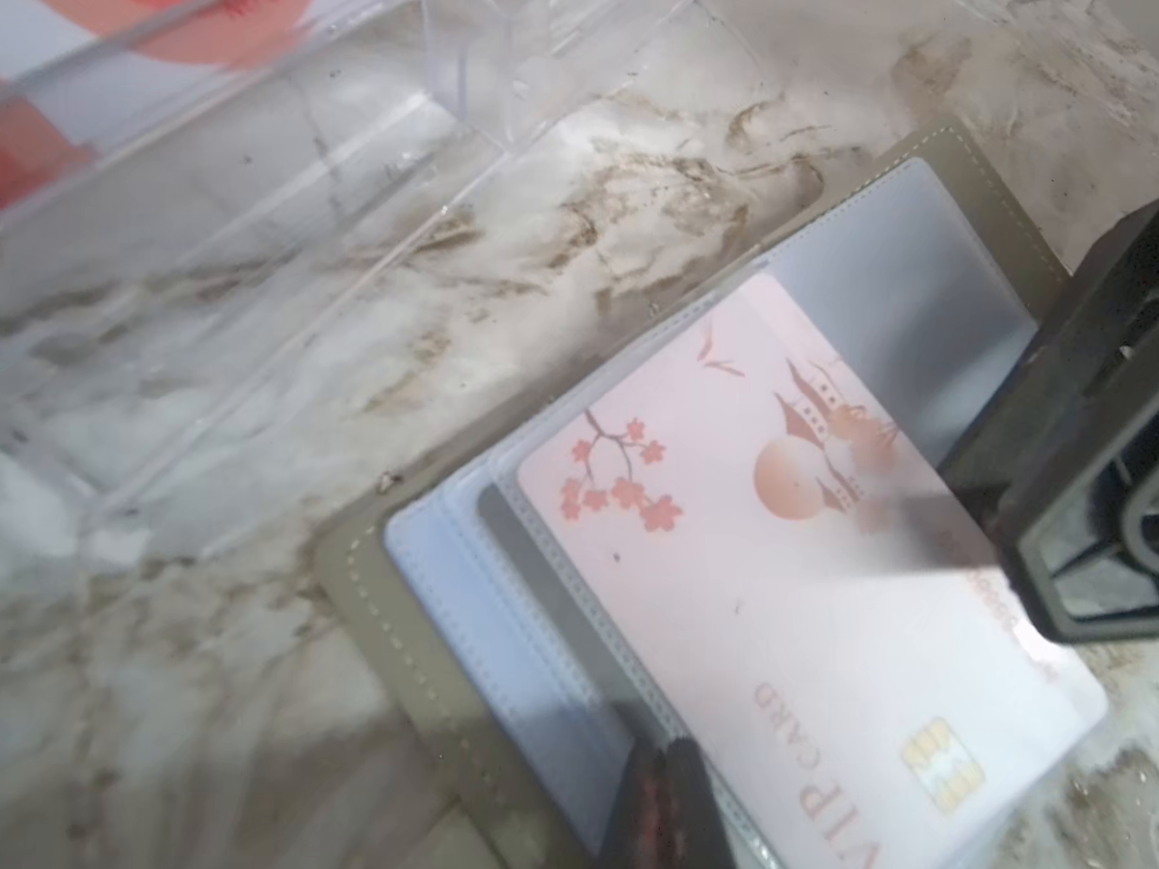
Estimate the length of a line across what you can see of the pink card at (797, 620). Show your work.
Real size ≈ 5.5 cm
Edges: (678, 711), (955, 501)
Size in pixels = √((955 - 678)² + (711 - 501)²) = 348 px
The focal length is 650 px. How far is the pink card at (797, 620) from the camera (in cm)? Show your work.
Distance from the camera = focal length · real size / size in pixels = 650 · 5.5 / 348 = 10.3 cm
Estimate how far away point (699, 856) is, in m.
0.072
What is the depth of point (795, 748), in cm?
9.7
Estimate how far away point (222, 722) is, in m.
0.087
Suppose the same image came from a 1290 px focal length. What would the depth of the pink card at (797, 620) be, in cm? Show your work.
Distance from the camera = focal length · real size / size in pixels = 1290 · 5.5 / 348 = 20.4 cm
